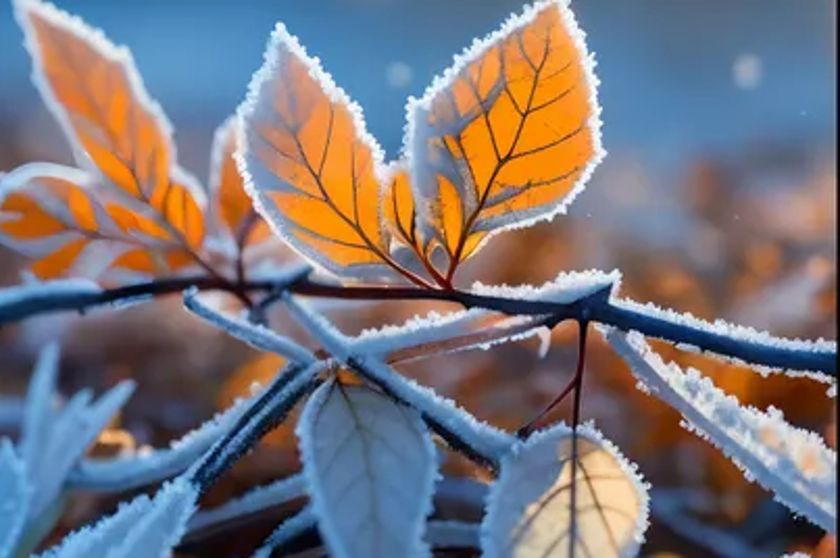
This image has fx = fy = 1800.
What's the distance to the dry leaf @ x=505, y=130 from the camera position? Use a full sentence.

In camera coordinates, the dry leaf @ x=505, y=130 has a depth of 27.1 cm.

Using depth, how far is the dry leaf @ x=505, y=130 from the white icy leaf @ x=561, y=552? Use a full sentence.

As the crow flies, the dry leaf @ x=505, y=130 to the white icy leaf @ x=561, y=552 is 6.4 cm.

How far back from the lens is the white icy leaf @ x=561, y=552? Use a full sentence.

The white icy leaf @ x=561, y=552 has a depth from the camera of 24.6 cm.

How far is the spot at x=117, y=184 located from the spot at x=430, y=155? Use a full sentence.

In the real scene, the spot at x=117, y=184 and the spot at x=430, y=155 are separated by 6.1 cm, point to point.

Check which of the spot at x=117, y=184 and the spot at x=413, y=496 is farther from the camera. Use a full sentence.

Of the pair the spot at x=117, y=184 and the spot at x=413, y=496, the one farther out is the spot at x=117, y=184.

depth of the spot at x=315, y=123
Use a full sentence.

From where the picture was taken, the spot at x=315, y=123 is about 27.1 cm away.

